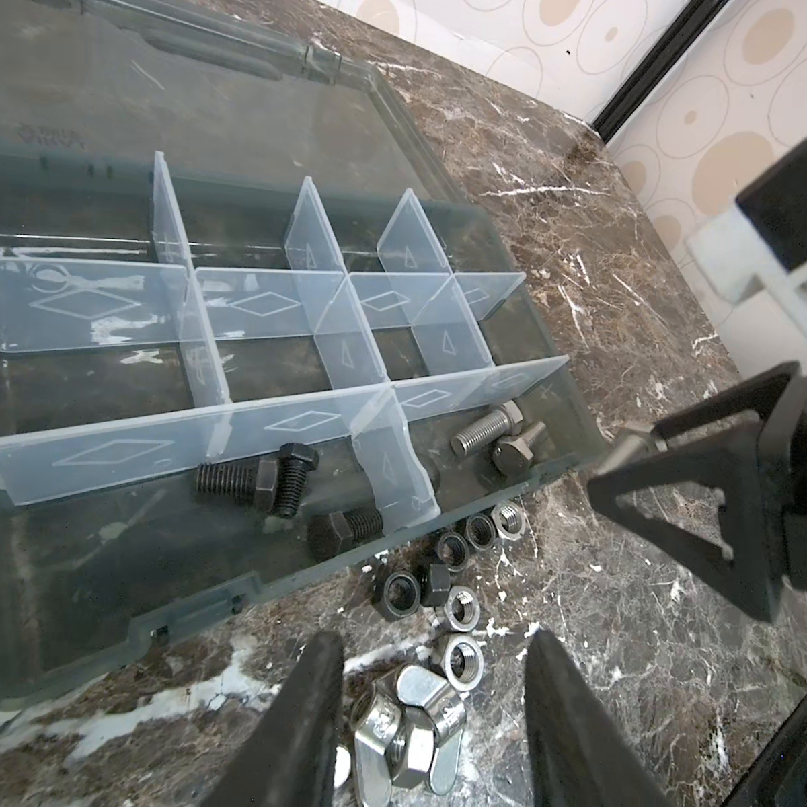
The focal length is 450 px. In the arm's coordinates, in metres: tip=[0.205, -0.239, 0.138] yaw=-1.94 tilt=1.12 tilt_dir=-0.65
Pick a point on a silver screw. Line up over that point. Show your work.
Silver screw: at (502, 421)
Where the gripper would land: (270, 693)
Offset right in the picture: about 0.115 m
Offset up in the picture: about 0.142 m
Picture right, in the arm's axes = (cos(yaw), sin(yaw)) = (cos(-1.94), sin(-1.94)) = (-0.361, -0.933)
Picture up, in the arm's axes = (-sin(yaw), cos(yaw)) = (0.933, -0.361)
Move = offset right * picture right + offset up * picture up = 0.115 * (-0.361, -0.933) + 0.142 * (0.933, -0.361) = (0.091, -0.159) m
New position = tip + move = (0.205, -0.239) + (0.091, -0.159) = (0.296, -0.398) m
Length of the move = sqrt(0.091^2 + (-0.159)^2) = 0.183 m
Already lined up (within 0.02 m)? 0.183 >= 0.02, so no
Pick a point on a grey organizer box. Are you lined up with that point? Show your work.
Grey organizer box: at (45, 304)
Where the gripper would land: (270, 693)
Offset right in the picture: about -0.118 m
Offset up in the picture: about 0.119 m
Picture right, in the arm's axes = (cos(yaw), sin(yaw)) = (cos(-1.94), sin(-1.94)) = (-0.361, -0.933)
Picture up, in the arm's axes = (-sin(yaw), cos(yaw)) = (0.933, -0.361)
Move = offset right * picture right + offset up * picture up = -0.118 * (-0.361, -0.933) + 0.119 * (0.933, -0.361) = (0.154, 0.067) m
New position = tip + move = (0.205, -0.239) + (0.154, 0.067) = (0.359, -0.172) m
Length of the move = sqrt(0.154^2 + 0.067^2) = 0.168 m
Lined up (within 0.02 m)? 0.168 >= 0.02, so no
